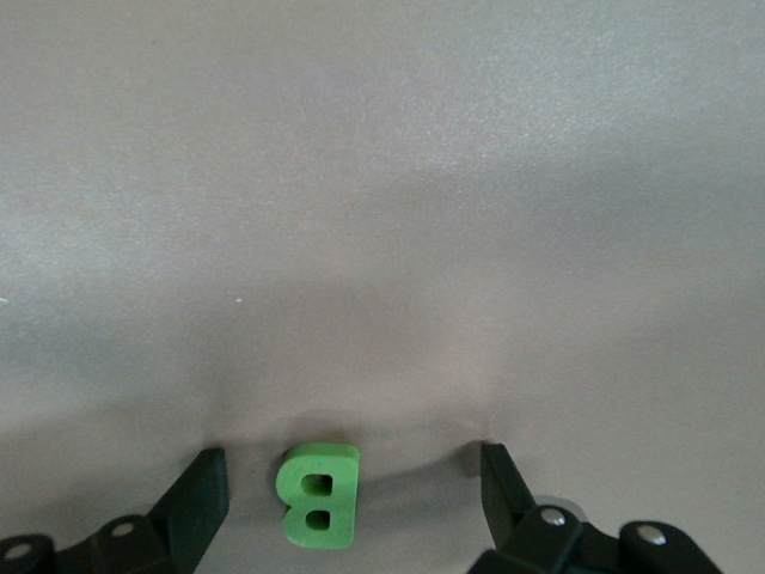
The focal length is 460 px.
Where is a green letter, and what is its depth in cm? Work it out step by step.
Location: (317, 478)
Edge pixels: (312, 547), (319, 442)
Span in the image = √((319 − 312)² + (547 − 442)²) = 105 px
Actual span ≈ 3.3 cm
Depth = focal length × actual span / span in the image = 460 × 3.3 / 105 = 14.5 cm
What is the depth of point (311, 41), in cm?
13.1
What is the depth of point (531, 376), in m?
0.148
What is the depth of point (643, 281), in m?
0.146
